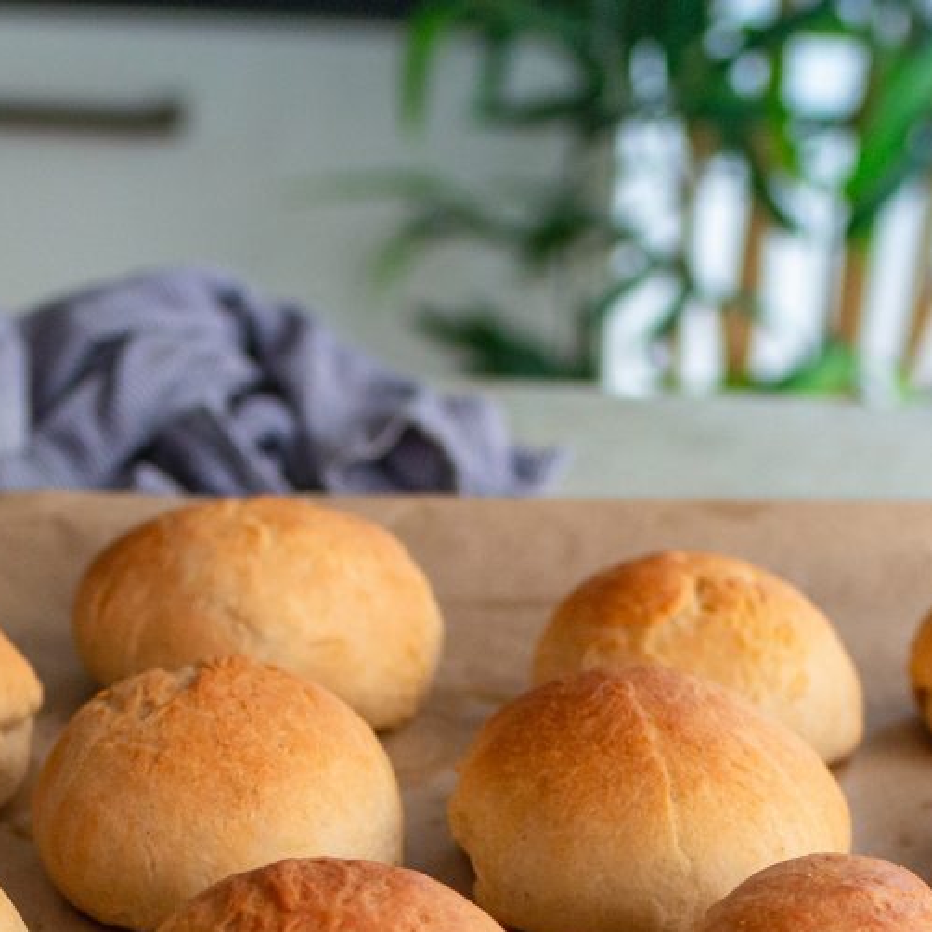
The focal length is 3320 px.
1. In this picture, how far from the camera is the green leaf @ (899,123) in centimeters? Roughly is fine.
about 118 centimeters
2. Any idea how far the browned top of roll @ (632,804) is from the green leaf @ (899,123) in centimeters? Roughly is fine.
about 45 centimeters
